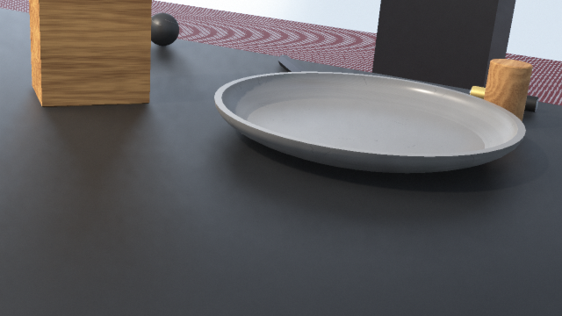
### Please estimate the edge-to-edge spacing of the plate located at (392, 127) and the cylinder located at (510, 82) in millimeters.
9

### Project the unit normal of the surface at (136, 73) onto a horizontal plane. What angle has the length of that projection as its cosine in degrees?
0

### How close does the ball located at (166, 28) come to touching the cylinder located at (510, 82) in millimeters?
265

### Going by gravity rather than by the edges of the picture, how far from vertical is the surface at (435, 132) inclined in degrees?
90

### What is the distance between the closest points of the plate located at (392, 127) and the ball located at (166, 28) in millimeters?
167

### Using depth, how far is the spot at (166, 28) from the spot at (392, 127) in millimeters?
255

